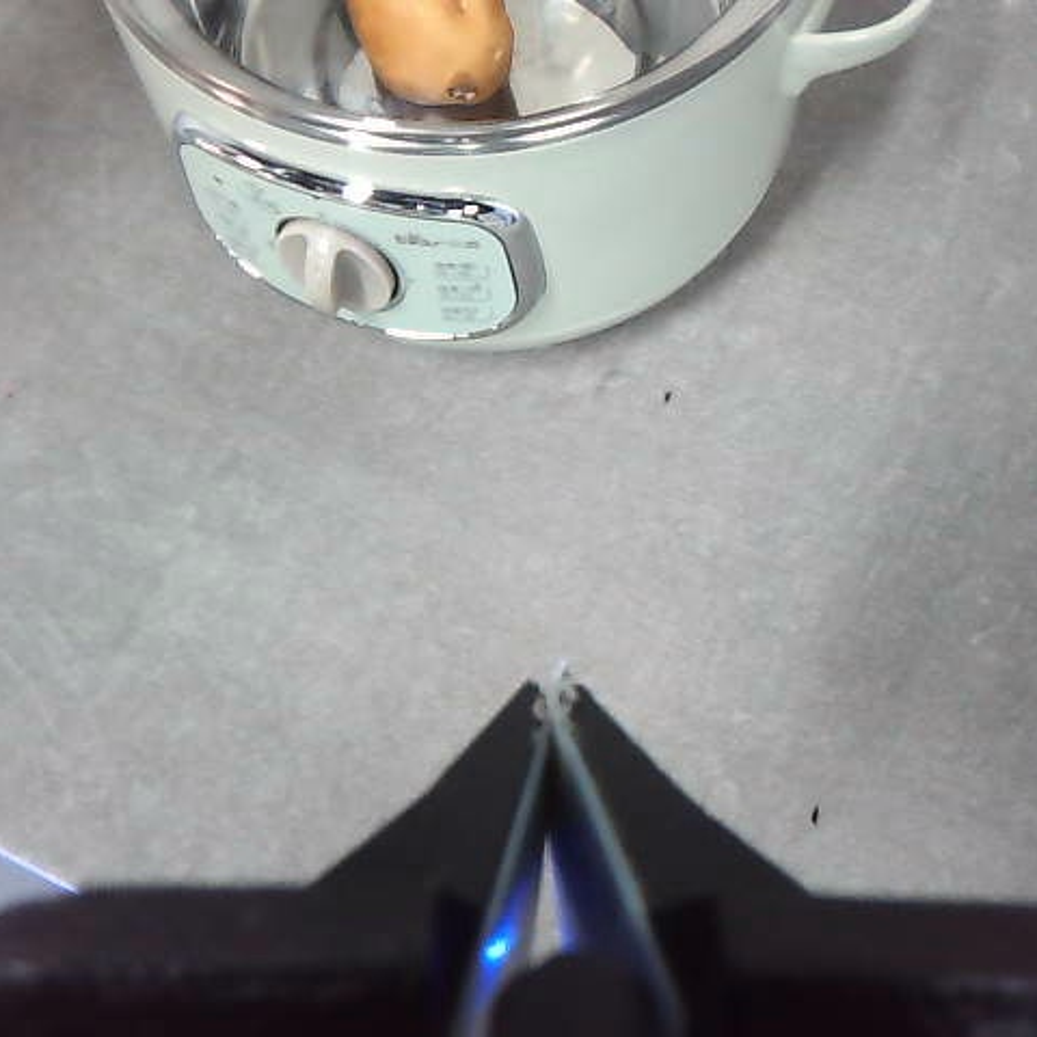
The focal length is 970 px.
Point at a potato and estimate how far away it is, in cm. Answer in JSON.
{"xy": [428, 46], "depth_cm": 33.6}
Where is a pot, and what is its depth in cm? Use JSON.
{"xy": [610, 214], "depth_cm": 30.8}
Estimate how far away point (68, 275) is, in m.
0.414
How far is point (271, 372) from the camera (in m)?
0.398
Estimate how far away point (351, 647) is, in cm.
36.2
